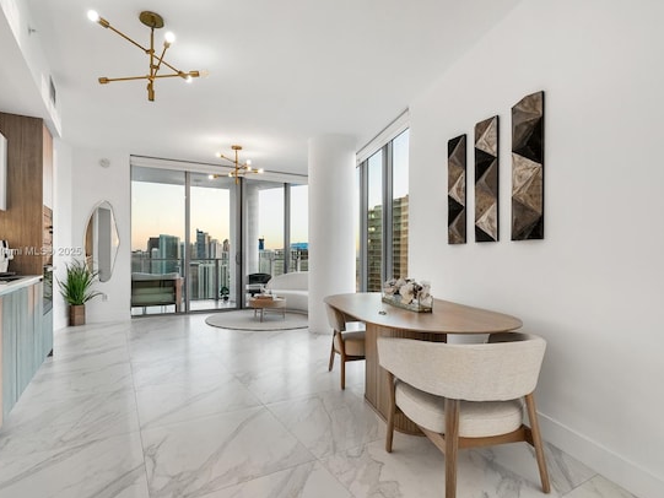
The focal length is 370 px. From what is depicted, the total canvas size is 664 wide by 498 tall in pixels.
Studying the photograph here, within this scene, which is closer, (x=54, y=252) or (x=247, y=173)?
(x=54, y=252)

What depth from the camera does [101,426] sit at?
89.0 inches

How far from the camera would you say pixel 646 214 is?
1.71 m

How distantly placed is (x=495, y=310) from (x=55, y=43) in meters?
3.85

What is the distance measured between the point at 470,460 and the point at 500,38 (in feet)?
8.91

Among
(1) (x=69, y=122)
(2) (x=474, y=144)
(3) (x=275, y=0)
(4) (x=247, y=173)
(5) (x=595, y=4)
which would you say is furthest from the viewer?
(4) (x=247, y=173)

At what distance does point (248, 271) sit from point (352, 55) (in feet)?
16.2

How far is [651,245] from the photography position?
1696 millimetres

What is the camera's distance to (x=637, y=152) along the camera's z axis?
69.0 inches

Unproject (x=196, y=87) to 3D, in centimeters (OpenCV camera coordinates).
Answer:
(-133, -158, 355)

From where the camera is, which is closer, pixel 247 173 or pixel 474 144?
pixel 474 144

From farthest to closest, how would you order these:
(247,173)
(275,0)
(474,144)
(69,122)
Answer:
(247,173) → (69,122) → (474,144) → (275,0)

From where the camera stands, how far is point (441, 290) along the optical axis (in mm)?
3288

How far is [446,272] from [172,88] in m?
3.15

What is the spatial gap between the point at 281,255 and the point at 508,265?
538 centimetres

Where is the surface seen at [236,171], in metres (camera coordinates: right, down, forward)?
(-1.46, -1.18, 5.49)

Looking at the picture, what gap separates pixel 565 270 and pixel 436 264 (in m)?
1.33

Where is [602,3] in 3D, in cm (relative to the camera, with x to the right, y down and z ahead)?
(137, -125, 194)

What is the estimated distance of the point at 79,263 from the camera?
5527mm

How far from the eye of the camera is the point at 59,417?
93.1 inches

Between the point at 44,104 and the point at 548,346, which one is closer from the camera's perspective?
the point at 548,346

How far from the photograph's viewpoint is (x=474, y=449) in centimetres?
211

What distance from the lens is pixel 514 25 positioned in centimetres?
249
